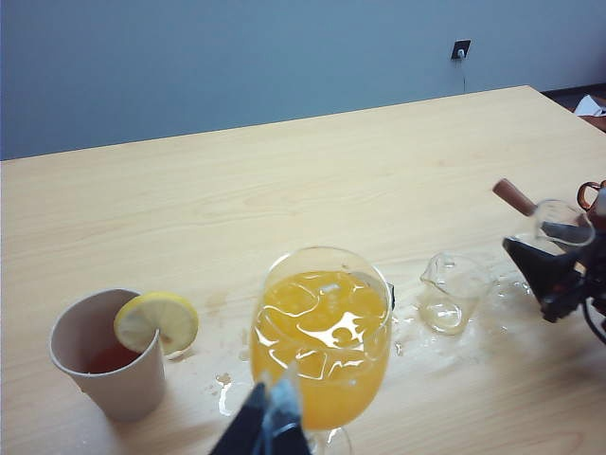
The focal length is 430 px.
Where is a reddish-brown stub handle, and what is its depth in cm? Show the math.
Location: (506, 190)
Opposite edges: (497, 183), (533, 211)
Apparent size = sqrt((533 - 497)^2 + (211 - 183)^2) = 46 px
Physical size ≈ 4.5 cm
Distance from the camera = focal length * physical size / apparent size = 430 * 4.5 / 46 = 42.1 cm
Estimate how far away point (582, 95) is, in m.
2.74
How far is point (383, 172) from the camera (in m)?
0.64
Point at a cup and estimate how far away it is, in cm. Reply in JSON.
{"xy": [123, 379], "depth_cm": 29.7}
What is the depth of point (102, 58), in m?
1.55
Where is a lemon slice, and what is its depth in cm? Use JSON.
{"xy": [167, 312], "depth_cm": 31.2}
